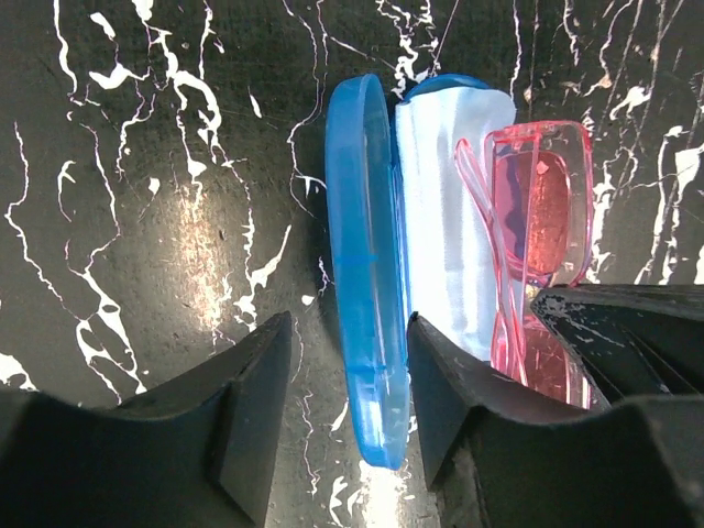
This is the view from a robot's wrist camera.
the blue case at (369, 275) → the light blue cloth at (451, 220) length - 0.061 m
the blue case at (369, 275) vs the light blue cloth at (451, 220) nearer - The blue case
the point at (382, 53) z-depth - 0.193 m
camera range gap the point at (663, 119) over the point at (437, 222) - 0.028 m
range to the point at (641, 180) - 0.222 m
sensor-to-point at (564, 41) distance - 0.200 m
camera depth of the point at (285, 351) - 0.137 m
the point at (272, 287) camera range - 0.216 m
